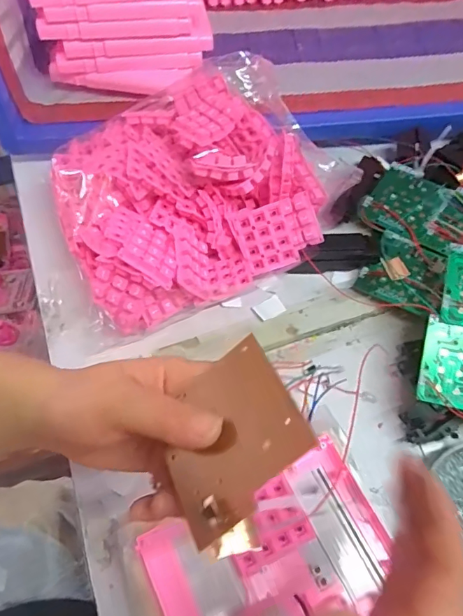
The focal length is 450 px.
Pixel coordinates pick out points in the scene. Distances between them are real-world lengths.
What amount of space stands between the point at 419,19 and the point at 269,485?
665mm

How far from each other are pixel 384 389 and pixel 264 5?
0.583 meters

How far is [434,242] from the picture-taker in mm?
443

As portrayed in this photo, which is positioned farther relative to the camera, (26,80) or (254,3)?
(254,3)

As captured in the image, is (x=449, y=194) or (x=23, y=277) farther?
(x=23, y=277)

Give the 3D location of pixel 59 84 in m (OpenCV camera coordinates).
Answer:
(-0.203, -0.264, 0.529)

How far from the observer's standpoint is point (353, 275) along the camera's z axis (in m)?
0.464

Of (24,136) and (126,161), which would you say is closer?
(126,161)

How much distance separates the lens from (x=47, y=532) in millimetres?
422

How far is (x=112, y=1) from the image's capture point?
0.457m

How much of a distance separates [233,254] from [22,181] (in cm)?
27.8

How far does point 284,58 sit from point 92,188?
1.085 ft

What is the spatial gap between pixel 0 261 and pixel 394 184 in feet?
3.325

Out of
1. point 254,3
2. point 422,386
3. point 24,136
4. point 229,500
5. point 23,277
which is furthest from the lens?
point 23,277

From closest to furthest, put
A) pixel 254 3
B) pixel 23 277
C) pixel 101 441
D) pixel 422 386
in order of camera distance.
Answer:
pixel 101 441, pixel 422 386, pixel 254 3, pixel 23 277

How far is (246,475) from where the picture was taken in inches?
7.77

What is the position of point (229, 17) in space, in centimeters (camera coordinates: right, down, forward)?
(-0.3, -42.6, 65.5)

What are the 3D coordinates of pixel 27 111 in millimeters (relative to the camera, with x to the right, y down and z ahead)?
(-233, -225, 512)

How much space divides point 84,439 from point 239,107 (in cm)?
33.2

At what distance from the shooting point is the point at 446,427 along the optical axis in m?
0.384

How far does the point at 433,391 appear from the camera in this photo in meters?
0.373

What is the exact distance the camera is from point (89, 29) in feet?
1.547

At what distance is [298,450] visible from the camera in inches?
7.45
